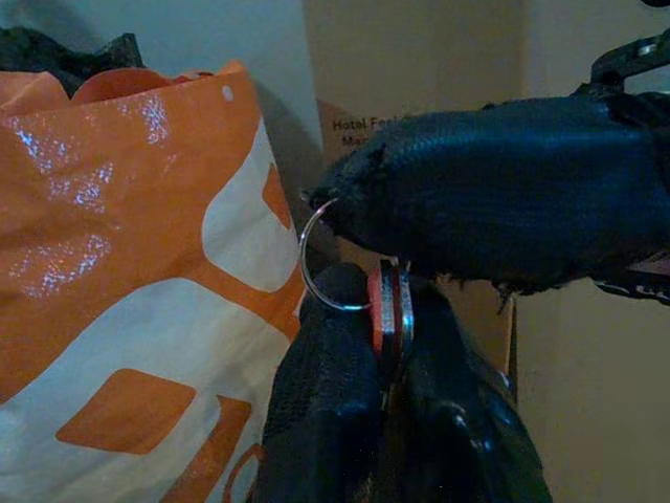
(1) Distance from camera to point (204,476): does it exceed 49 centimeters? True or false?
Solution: false
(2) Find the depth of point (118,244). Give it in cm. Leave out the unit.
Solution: 25.9
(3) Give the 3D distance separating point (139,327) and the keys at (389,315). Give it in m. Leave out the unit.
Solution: 0.250
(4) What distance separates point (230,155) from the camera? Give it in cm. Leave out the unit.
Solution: 32.8
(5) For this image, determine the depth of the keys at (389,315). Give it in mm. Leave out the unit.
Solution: 69
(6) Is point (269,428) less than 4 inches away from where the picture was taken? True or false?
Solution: true
